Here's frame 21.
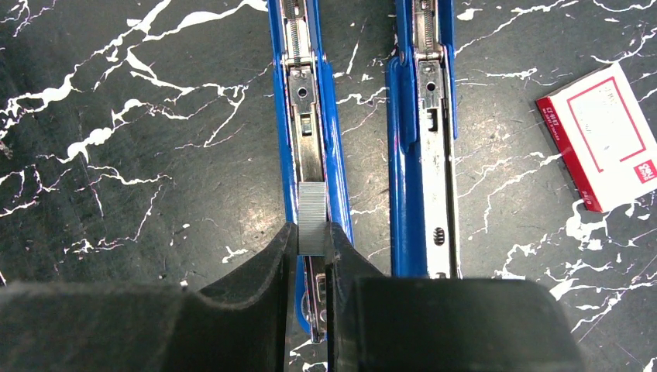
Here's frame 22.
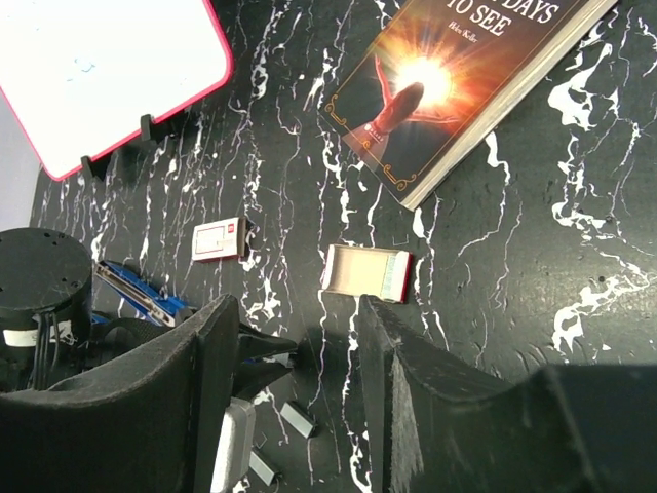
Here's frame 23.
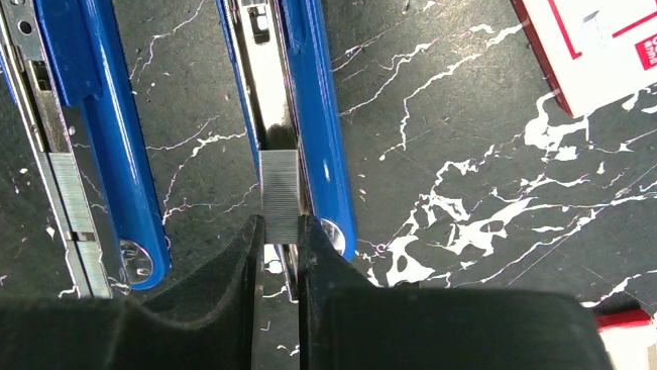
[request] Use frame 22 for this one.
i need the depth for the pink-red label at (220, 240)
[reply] About 46.2 centimeters.
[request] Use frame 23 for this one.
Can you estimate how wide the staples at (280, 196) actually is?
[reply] That'd be about 1.3 centimeters.
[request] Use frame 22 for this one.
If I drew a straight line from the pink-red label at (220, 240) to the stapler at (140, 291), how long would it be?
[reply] I get 13.1 centimeters.
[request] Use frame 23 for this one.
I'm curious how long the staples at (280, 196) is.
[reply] Maybe 3.1 centimeters.
